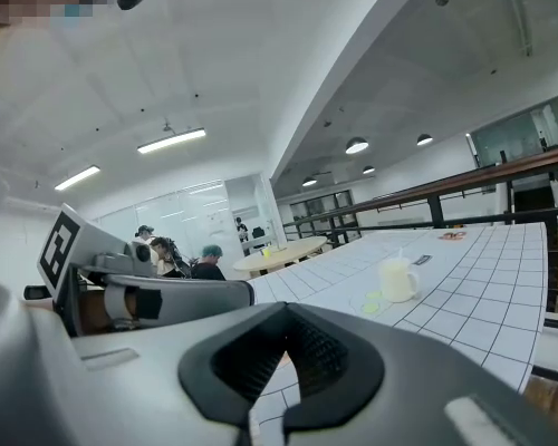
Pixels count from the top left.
Between the spot at (363, 91) and the cup @ (400, 279), the one that lies farther from the camera is the spot at (363, 91).
The spot at (190, 133) has a depth from the camera of 7.7 feet.
The range from the camera to the spot at (191, 84) is 7.1 feet.
The segment joining the spot at (237, 241) and the cup @ (400, 279) has a length of 11.6 feet.
Of the spot at (413, 330) and the spot at (246, 139), the one nearer the lens is the spot at (413, 330).
The distance between the lens and the spot at (381, 277) is 1.2 feet.
The scene depth at the spot at (237, 241) is 11.9 feet.
The distance of the spot at (413, 330) from the spot at (190, 133) is about 10.3 feet.
